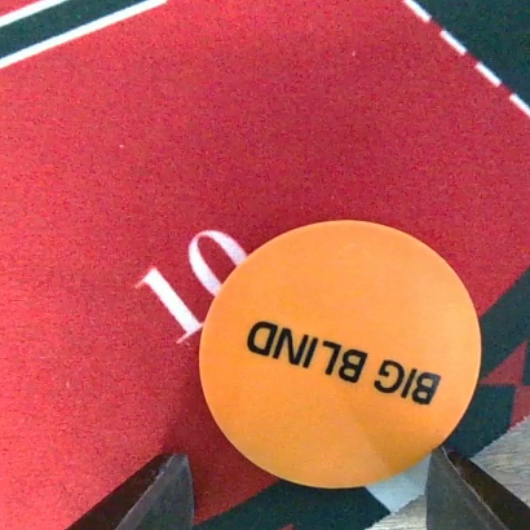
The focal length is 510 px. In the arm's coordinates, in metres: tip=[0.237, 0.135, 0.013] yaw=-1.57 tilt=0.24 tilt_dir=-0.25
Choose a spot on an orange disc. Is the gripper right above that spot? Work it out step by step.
Orange disc: at (341, 344)
Spot straight below the gripper: (308, 481)
Offset right in the image ≈ 0.005 m
Offset up in the image ≈ 0.029 m
Image right, in the arm's axes = (cos(yaw), sin(yaw)) = (cos(-1.57), sin(-1.57)) = (0.001, -1.000)
Image up, in the arm's axes = (-sin(yaw), cos(yaw)) = (1.000, 0.001)
Move = offset right × image right + offset up × image up = 0.005 × (0.001, -1.000) + 0.029 × (1.000, 0.001) = (0.029, -0.005) m
Goal = tip + move = (0.237, 0.135) + (0.029, -0.005) = (0.266, 0.130) m
Length of the move = √(0.029² + (-0.005)²) = 0.029 m
Lined up (within 0.02 m)? 0.029 ≥ 0.02, so no
